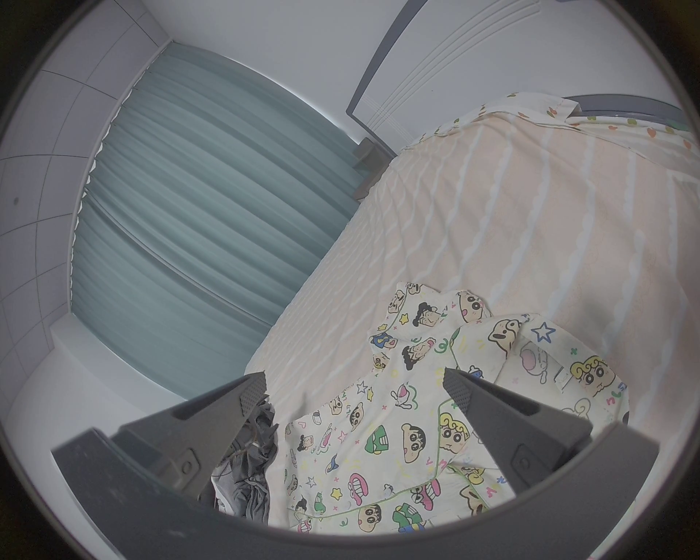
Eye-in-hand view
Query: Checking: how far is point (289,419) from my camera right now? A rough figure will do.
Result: 467mm
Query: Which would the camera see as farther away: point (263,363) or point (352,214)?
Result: point (352,214)
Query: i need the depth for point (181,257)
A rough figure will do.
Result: 1239mm
